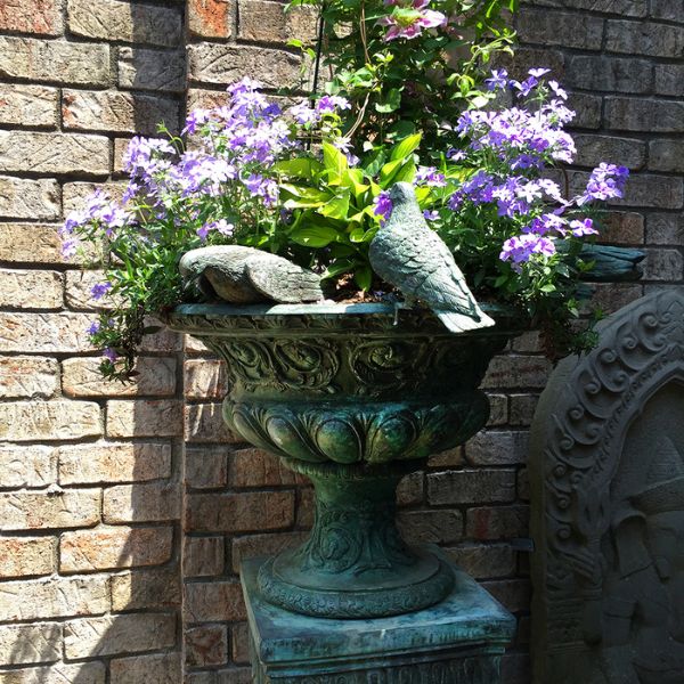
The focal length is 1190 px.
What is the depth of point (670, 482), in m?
2.364
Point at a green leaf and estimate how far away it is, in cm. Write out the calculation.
Position in the image: (314, 236)
Opposite edges: (290, 236), (339, 235)
Apparent size = √((339 - 290)² + (236 - 235)²) = 49 px
Actual size ≈ 7.1 cm
Depth = focal length · actual size / apparent size = 1190 · 7.1 / 49 = 172.4 cm
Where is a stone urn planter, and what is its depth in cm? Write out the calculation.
Position in the image: (349, 434)
Opposite edges: (328, 304), (380, 616)
Apparent size = √((380 - 328)² + (616 - 304)²) = 316 px
Actual size ≈ 45.8 cm
Depth = focal length · actual size / apparent size = 1190 · 45.8 / 316 = 172.5 cm
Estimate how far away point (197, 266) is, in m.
1.600
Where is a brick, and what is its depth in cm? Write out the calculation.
Position in the image: (117, 112)
Opposite edges: (62, 108), (178, 115)
Apparent size = √((178 - 62)² + (115 - 108)²) = 116 px
Actual size ≈ 21.3 cm
Depth = focal length · actual size / apparent size = 1190 · 21.3 / 116 = 218.5 cm
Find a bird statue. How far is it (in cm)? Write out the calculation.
Position in the image: (423, 265)
Opposite edges: (390, 189), (469, 330)
Apparent size = √((469 - 390)² + (330 - 189)²) = 162 px
Actual size ≈ 21.0 cm
Depth = focal length · actual size / apparent size = 1190 · 21.0 / 162 = 154.3 cm
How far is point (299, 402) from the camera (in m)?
1.723
